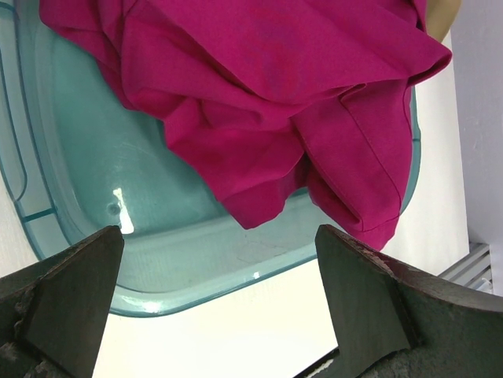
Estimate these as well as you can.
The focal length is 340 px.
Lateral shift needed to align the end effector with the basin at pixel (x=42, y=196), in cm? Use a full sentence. The left/right displacement of the basin at pixel (x=42, y=196) relative to the tool tip is 8.8 cm to the left.
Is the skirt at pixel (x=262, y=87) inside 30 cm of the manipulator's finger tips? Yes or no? yes
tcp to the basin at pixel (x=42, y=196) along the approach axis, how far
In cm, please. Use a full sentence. For the fingertips to be even with the basin at pixel (x=42, y=196), the arm must advance 2.4 cm.
